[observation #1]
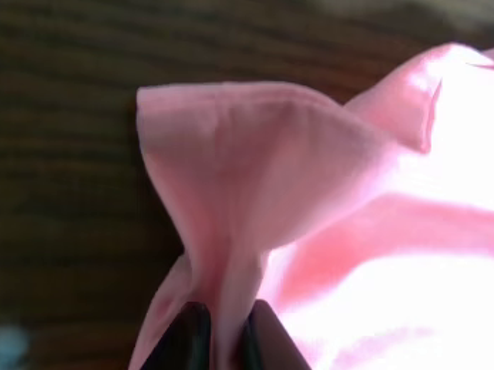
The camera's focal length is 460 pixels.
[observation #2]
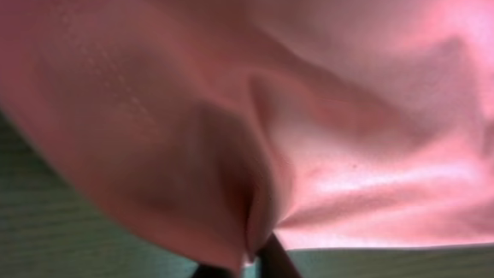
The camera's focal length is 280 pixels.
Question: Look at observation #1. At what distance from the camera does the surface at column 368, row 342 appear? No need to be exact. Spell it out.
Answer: thirteen centimetres

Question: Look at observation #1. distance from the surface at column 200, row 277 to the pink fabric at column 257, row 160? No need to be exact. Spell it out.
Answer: three centimetres

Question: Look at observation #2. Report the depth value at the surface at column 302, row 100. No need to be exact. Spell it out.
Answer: eight centimetres

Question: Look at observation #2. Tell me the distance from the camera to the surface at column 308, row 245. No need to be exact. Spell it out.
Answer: eleven centimetres

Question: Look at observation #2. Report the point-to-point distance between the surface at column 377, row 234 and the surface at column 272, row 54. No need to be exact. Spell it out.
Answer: nine centimetres

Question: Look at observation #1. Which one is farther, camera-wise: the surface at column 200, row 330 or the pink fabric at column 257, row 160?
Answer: the pink fabric at column 257, row 160

